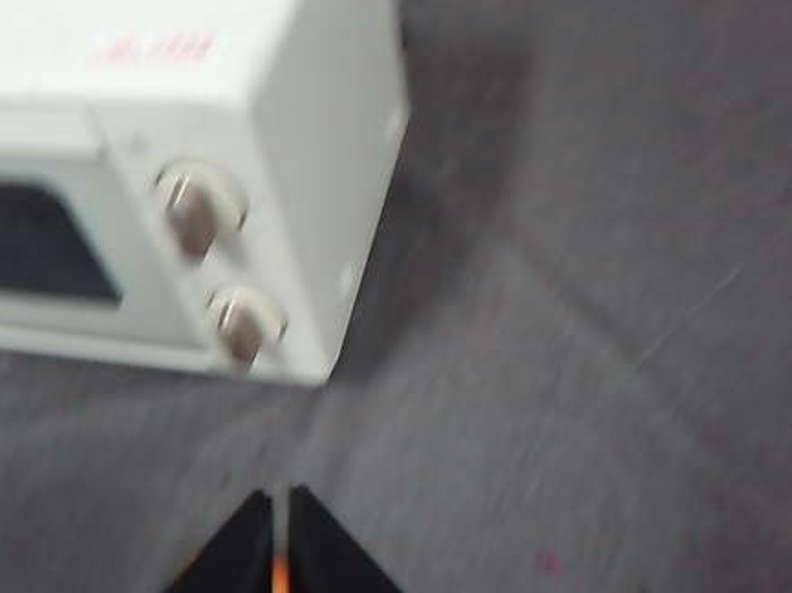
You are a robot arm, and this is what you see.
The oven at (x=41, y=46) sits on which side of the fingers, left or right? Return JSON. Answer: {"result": "left"}
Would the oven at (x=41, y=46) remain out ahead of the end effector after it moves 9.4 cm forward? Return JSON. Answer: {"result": true}
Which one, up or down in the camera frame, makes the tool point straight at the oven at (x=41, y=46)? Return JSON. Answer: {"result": "up"}
